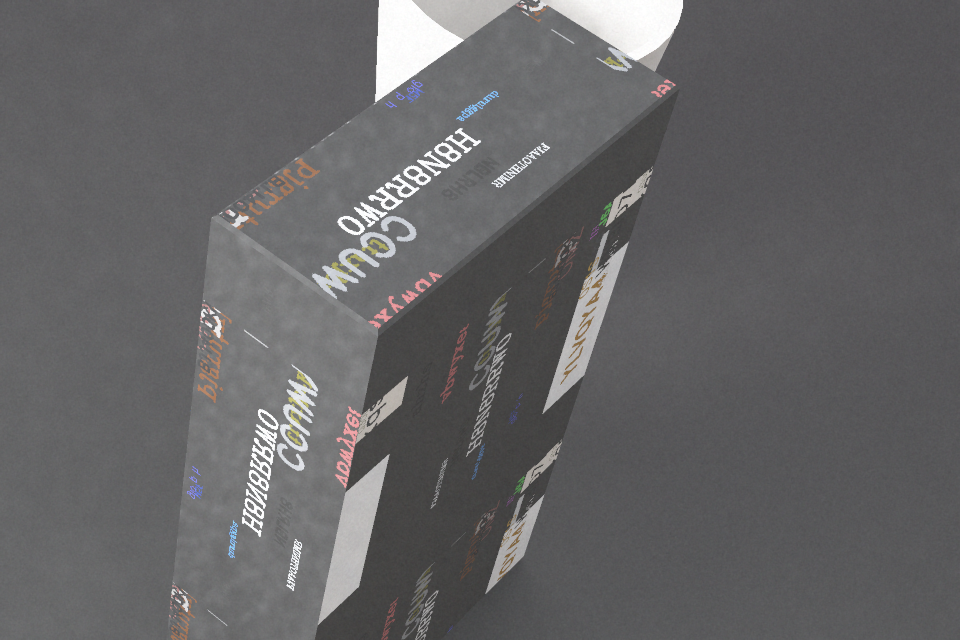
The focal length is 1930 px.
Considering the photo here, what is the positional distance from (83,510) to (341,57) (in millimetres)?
199

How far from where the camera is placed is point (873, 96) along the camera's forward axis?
0.662 meters

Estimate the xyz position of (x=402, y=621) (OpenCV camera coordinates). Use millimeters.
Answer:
(-18, 69, 443)

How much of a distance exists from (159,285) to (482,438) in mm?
166

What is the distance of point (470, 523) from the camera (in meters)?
0.443

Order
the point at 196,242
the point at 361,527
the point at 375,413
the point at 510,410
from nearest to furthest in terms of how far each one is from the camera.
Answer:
1. the point at 375,413
2. the point at 361,527
3. the point at 510,410
4. the point at 196,242

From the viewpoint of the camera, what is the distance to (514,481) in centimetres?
45.4

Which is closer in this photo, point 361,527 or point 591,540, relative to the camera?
point 361,527

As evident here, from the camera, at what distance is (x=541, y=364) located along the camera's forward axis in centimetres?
41.7

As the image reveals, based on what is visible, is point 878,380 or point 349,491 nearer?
point 349,491

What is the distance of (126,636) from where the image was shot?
46.7 centimetres

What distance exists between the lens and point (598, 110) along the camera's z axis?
0.375 meters

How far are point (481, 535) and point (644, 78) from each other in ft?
0.417

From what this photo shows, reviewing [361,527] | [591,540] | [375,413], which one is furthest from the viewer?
[591,540]

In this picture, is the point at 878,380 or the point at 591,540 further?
the point at 878,380

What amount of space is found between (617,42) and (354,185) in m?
0.199

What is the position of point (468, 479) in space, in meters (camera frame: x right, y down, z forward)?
(-0.003, 0.035, 0.421)

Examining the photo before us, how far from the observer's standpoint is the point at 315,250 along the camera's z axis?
1.104 ft

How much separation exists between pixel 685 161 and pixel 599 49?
0.237m

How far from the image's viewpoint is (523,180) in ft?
1.175

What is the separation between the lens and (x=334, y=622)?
0.400 m

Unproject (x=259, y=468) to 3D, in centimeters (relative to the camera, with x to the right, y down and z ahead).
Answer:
(-4.3, 2.9, 37.3)

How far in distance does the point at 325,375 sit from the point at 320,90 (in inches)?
11.18
